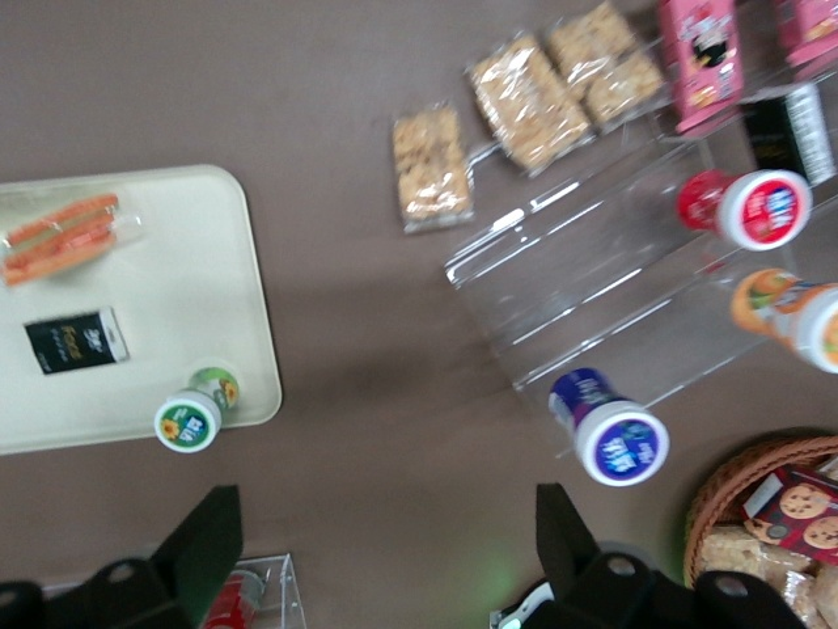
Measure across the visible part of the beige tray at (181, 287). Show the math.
Real span ~ 27.3 cm
Edges: (117, 175), (142, 437)
Span in the image = sqrt((142 - 117)**2 + (437 - 175)**2) = 263 px
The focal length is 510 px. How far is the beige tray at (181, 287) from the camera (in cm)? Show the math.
Depth = focal length * real span / span in the image = 510 * 27.3 / 263 = 52.9 cm
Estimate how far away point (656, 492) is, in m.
0.61
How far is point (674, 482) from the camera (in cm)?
60.7
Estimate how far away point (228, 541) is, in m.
0.13
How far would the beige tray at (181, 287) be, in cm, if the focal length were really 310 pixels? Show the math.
Depth = focal length * real span / span in the image = 310 * 27.3 / 263 = 32.2 cm
